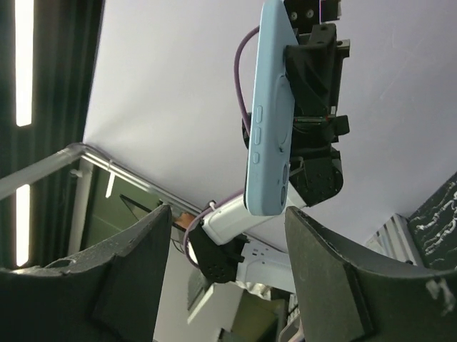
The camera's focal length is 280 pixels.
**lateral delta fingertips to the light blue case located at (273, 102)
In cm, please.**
3 to the right

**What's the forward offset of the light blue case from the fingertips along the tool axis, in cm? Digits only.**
7

